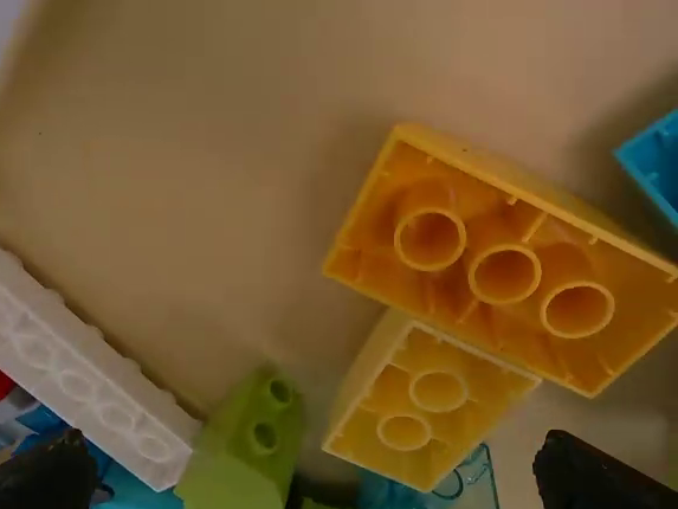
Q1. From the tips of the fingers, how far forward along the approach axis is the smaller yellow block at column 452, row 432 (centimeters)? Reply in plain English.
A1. Projected onto the approach axis, the distance from the fingertips to the smaller yellow block at column 452, row 432 comes to 1.7 cm.

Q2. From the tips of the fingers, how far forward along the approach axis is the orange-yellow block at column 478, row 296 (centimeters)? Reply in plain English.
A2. Projected onto the approach axis, the distance from the fingertips to the orange-yellow block at column 478, row 296 comes to 1.1 cm.

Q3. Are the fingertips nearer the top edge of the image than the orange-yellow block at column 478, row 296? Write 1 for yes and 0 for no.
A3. 0.

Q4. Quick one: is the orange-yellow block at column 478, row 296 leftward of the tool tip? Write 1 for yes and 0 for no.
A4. 0

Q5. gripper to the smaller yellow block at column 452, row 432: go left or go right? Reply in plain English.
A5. Relative to the end effector, the smaller yellow block at column 452, row 432 falls on the right.

